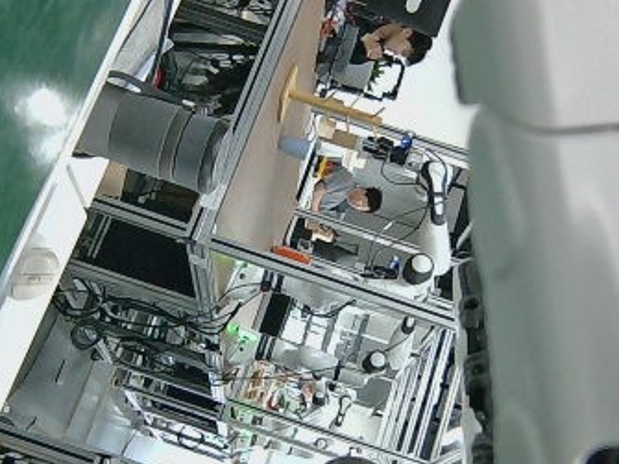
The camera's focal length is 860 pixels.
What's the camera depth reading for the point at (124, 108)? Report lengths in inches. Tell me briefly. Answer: 32.2 in from the camera.
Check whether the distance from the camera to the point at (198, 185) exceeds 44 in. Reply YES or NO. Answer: NO
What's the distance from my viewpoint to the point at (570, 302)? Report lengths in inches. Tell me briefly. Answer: Roughly 3.3 in.
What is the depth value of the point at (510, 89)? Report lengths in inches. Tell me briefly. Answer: 3.6 in from the camera.
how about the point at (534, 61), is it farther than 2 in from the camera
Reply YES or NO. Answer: YES
